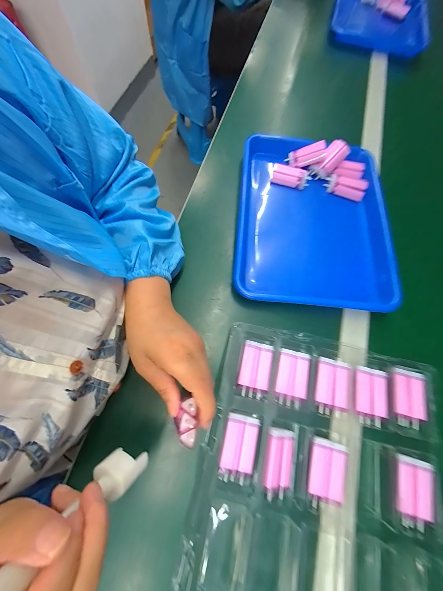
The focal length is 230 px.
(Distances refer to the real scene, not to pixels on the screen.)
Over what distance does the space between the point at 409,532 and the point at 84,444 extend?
1.318 feet

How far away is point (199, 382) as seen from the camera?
0.210m

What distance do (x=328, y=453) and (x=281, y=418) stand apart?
6.8 cm

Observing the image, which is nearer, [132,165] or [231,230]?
[132,165]

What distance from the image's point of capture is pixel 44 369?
19.5 centimetres

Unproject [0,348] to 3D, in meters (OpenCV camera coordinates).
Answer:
(-0.168, 0.040, 0.176)

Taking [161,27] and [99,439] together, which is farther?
[161,27]

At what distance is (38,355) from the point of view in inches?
7.65

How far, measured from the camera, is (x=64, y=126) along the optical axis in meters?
0.222

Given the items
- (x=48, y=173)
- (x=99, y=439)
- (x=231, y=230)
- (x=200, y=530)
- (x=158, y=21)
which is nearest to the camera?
(x=48, y=173)

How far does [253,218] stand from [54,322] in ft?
1.035

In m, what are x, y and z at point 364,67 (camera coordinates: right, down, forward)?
(0.413, -0.658, 0.666)

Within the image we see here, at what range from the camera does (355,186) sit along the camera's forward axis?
428 mm

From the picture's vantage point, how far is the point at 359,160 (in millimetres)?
441

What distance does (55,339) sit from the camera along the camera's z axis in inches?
8.07

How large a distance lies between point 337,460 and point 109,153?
461 mm

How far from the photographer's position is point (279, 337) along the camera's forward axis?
0.317 metres

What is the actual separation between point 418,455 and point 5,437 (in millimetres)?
427

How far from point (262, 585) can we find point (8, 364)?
349mm

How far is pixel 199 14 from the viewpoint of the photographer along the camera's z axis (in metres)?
0.923

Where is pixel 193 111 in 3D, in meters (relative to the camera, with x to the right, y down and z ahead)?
(-0.149, -0.989, 1.237)

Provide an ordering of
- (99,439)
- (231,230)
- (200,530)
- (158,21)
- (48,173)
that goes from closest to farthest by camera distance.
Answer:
(48,173) < (200,530) < (99,439) < (231,230) < (158,21)
